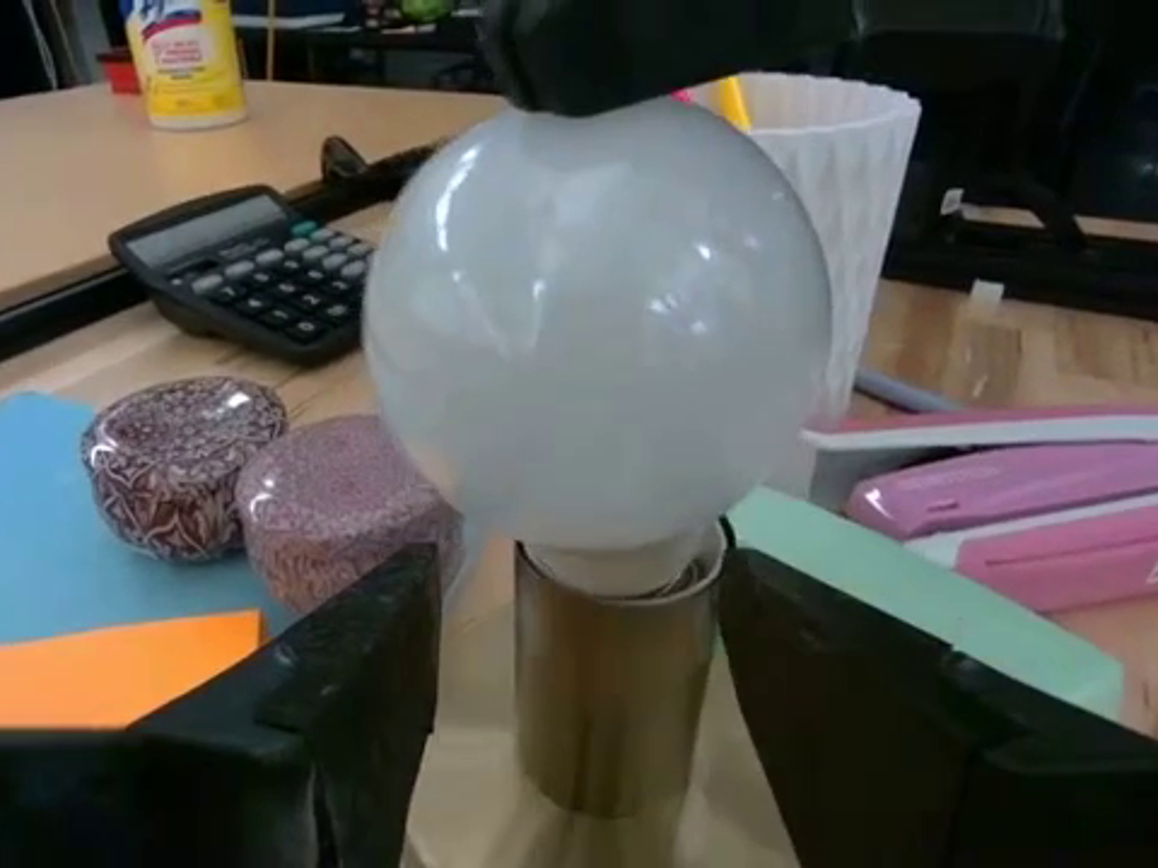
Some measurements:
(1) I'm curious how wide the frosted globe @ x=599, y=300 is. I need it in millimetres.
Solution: 51 millimetres
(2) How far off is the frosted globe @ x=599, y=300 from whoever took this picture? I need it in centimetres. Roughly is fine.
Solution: 7 centimetres
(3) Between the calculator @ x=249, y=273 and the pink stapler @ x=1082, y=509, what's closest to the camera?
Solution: The pink stapler
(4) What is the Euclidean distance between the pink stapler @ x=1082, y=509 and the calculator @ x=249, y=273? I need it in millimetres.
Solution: 365 millimetres
